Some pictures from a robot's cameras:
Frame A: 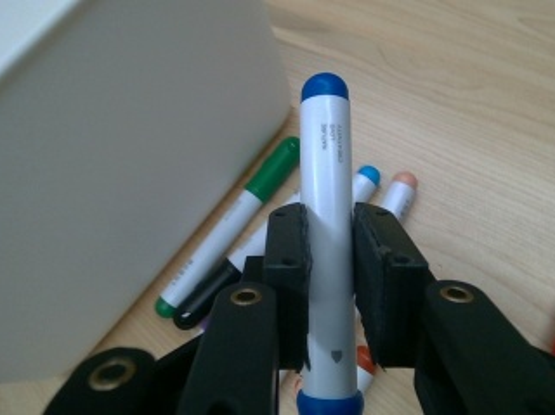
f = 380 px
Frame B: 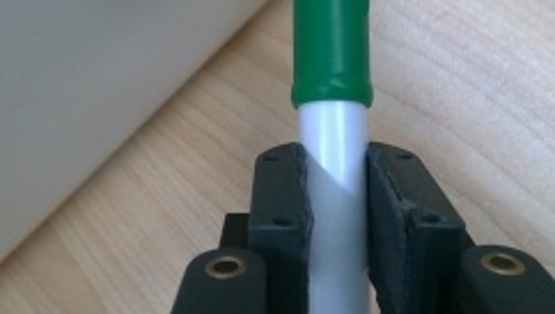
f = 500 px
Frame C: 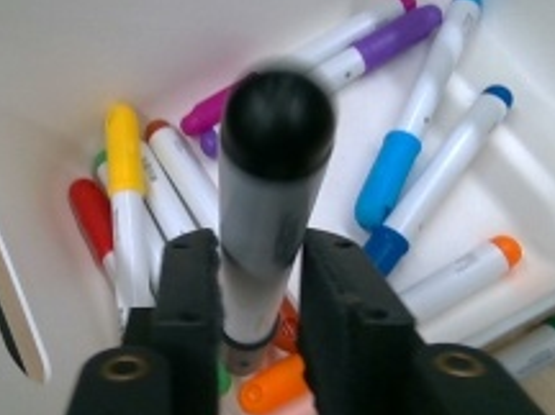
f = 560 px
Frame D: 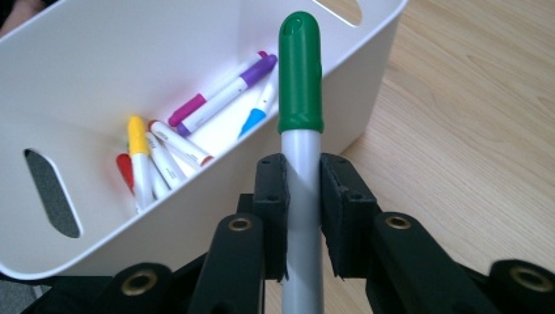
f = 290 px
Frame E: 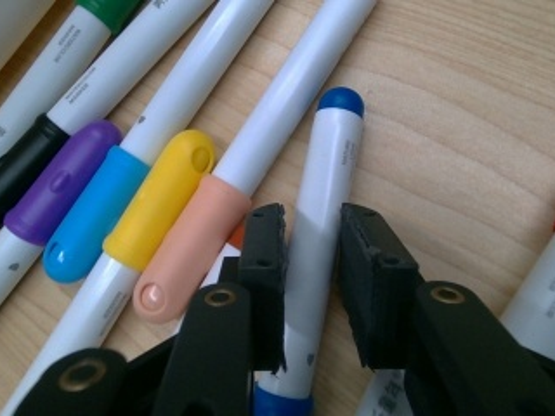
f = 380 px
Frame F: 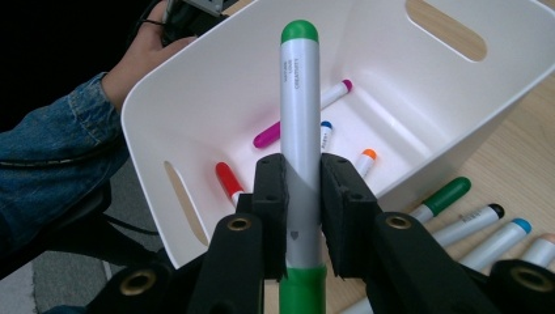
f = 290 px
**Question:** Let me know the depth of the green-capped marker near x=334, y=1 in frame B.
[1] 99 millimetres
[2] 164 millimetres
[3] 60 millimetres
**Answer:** 1

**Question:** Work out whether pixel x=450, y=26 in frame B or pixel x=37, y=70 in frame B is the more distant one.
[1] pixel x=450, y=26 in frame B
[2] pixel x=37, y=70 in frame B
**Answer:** 1

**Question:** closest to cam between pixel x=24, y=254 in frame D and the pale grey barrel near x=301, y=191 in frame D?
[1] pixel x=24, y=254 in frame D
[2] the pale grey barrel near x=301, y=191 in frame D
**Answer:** 2

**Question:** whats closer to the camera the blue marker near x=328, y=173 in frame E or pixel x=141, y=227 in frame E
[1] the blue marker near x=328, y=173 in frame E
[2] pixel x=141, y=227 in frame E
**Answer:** 1

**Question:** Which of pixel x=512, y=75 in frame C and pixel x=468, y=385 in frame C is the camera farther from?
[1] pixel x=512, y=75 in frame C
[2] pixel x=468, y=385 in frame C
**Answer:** 1

